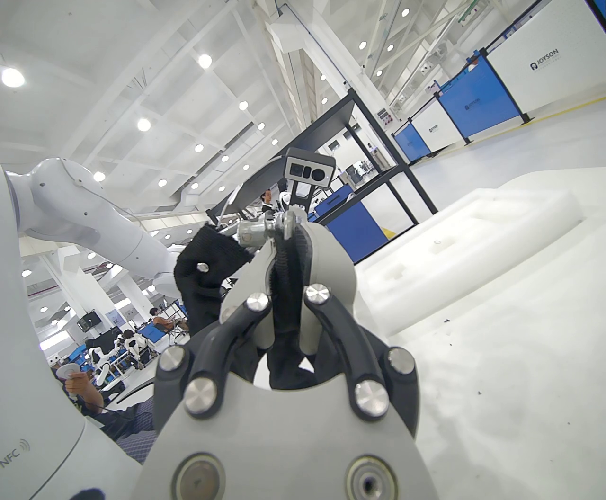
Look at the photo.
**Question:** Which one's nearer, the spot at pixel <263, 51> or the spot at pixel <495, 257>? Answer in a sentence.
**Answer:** Of the spot at pixel <495, 257> and the spot at pixel <263, 51>, the one nearer the lens is the spot at pixel <495, 257>.

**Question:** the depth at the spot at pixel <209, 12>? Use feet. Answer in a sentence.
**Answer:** Measured from the camera, the spot at pixel <209, 12> is 11.0 feet away.

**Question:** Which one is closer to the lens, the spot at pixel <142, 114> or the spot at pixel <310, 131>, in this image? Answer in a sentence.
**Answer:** Weighing the spot at pixel <142, 114> against the spot at pixel <310, 131> for camera distance, the nearer is the spot at pixel <310, 131>.

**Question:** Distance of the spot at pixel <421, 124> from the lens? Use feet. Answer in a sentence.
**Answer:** The z-distance from the camera to the spot at pixel <421, 124> is 13.8 feet.

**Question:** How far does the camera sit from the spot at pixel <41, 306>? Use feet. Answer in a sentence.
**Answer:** The spot at pixel <41, 306> appears at a camera distance of 16.4 feet.

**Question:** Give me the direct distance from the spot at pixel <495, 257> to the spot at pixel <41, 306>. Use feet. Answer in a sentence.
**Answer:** Between the spot at pixel <495, 257> and the spot at pixel <41, 306>, the distance is 25.8 feet.

